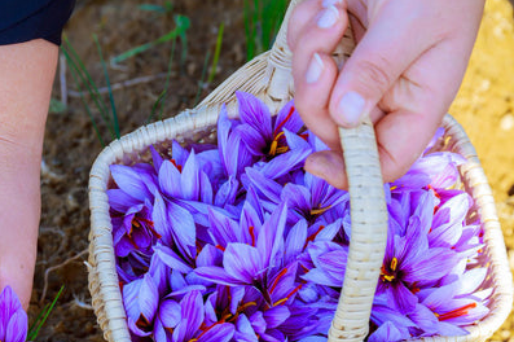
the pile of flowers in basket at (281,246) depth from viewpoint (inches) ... 19.2
